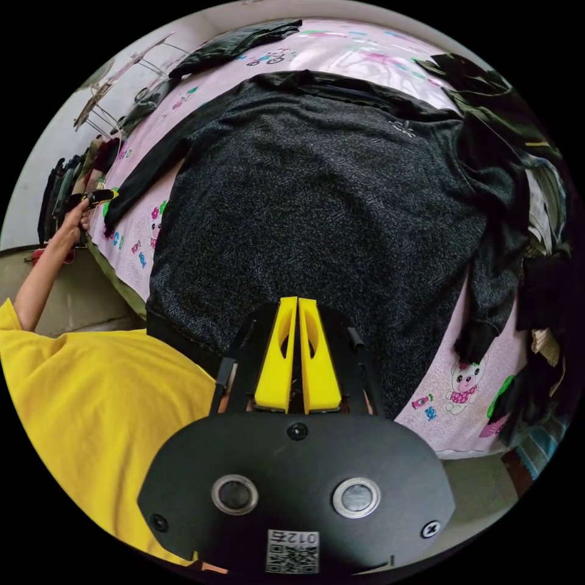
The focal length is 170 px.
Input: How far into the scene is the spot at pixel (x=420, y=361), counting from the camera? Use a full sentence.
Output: The spot at pixel (x=420, y=361) sits 21.6 centimetres from the camera.
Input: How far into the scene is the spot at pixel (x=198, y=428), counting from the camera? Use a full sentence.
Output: The spot at pixel (x=198, y=428) sits 4.1 centimetres from the camera.
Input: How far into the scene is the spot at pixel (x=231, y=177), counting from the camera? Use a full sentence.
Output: The spot at pixel (x=231, y=177) sits 23.8 centimetres from the camera.
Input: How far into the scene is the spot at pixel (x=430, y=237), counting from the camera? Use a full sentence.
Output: The spot at pixel (x=430, y=237) sits 19.7 centimetres from the camera.
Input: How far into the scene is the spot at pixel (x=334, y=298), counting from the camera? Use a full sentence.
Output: The spot at pixel (x=334, y=298) sits 23.1 centimetres from the camera.
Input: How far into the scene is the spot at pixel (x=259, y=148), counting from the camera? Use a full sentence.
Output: The spot at pixel (x=259, y=148) sits 22.3 centimetres from the camera.
